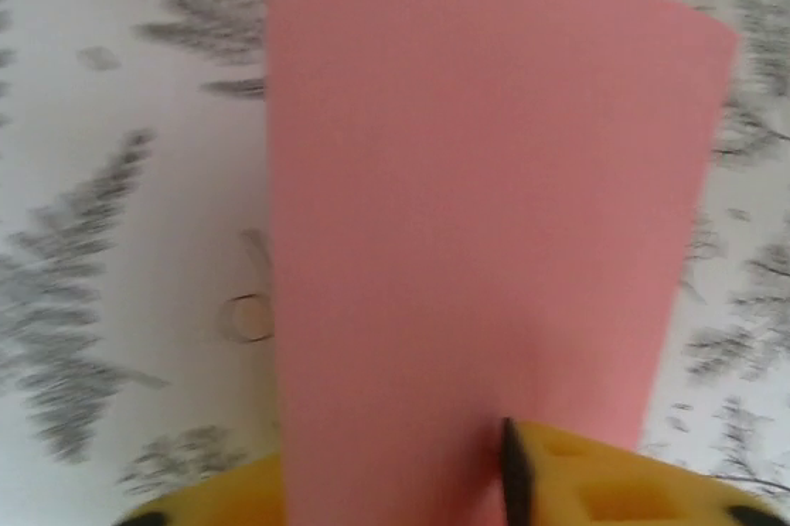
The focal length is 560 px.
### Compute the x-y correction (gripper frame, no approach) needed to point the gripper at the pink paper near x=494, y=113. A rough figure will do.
The gripper should go 1 centimetre right and 5 centimetres up.

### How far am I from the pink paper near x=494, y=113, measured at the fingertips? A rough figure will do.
About 6 centimetres from the pink paper near x=494, y=113.

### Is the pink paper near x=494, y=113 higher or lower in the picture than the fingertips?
The pink paper near x=494, y=113 is higher in the picture.

